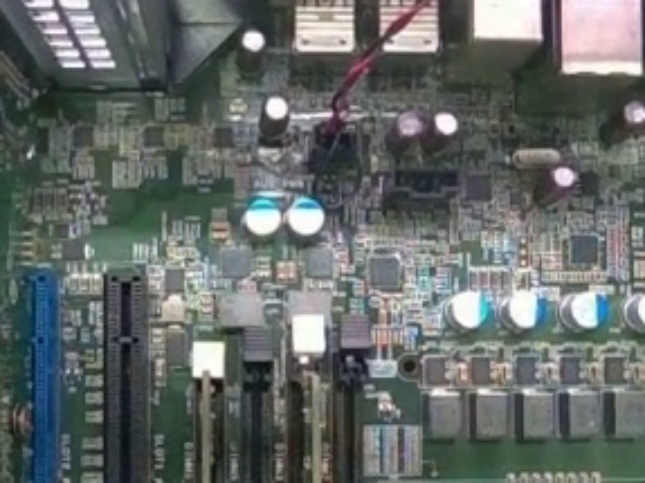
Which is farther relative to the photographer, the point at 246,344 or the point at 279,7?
the point at 279,7

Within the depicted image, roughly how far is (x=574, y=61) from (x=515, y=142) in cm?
3.1

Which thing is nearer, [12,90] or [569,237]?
[12,90]

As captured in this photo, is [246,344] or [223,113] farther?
[223,113]

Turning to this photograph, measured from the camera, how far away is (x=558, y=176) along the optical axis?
19.8cm

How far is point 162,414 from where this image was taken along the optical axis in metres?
0.195

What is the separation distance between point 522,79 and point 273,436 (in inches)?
3.78

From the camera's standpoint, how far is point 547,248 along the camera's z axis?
20.8 centimetres

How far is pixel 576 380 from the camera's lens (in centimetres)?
20.3

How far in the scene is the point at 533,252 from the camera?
208mm

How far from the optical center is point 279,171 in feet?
0.673

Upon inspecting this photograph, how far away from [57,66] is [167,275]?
50 mm

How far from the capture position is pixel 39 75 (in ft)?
0.625

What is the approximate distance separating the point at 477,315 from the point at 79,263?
0.089 m

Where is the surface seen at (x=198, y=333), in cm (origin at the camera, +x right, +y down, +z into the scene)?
(-2.8, 2.1, 19.8)

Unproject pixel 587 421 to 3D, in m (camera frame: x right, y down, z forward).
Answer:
(0.058, 0.040, 0.197)

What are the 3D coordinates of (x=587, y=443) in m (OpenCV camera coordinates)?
(0.060, 0.046, 0.202)

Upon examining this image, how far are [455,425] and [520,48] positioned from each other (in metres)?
0.081

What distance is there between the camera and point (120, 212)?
201 mm

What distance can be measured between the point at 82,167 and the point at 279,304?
2.15 inches

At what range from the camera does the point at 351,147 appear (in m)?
0.195
